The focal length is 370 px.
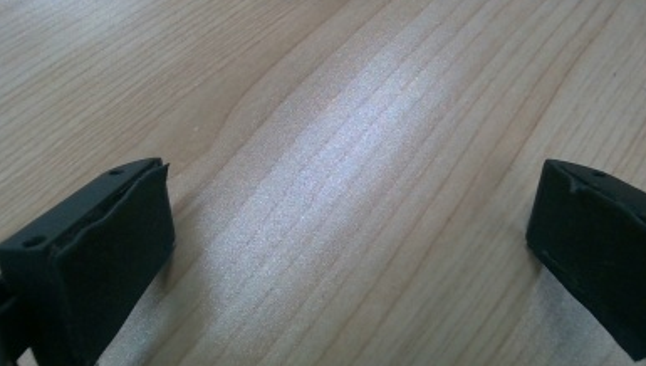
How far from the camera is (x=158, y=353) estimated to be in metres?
0.087

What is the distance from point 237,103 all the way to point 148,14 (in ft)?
0.166

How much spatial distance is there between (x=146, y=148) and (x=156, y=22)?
4.9 centimetres

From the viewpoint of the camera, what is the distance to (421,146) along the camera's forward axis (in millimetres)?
107

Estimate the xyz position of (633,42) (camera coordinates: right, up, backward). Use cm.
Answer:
(10.6, 4.8, -12.2)

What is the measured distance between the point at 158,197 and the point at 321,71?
6.5cm

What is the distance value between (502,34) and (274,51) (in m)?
0.078

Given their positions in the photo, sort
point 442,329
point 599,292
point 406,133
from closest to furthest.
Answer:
point 599,292
point 442,329
point 406,133

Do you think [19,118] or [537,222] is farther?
[19,118]

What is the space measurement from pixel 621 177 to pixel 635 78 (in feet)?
0.126

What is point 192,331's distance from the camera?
0.089 meters

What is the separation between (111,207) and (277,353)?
0.050 metres

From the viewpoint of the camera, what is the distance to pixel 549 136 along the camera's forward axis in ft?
0.355

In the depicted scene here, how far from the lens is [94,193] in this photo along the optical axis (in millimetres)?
67

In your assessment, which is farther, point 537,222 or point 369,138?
point 369,138

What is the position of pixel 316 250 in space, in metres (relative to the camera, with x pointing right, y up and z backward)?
(-0.002, -0.018, -0.096)

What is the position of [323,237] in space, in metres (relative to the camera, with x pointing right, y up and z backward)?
(0.000, -0.014, -0.097)

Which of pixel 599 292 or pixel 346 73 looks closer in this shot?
pixel 599 292

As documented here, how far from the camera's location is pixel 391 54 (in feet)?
0.393

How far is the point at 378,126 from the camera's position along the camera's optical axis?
11.0cm

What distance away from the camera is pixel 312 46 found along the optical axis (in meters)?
0.121

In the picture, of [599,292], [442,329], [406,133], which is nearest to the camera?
[599,292]

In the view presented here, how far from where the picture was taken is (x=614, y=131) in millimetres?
109
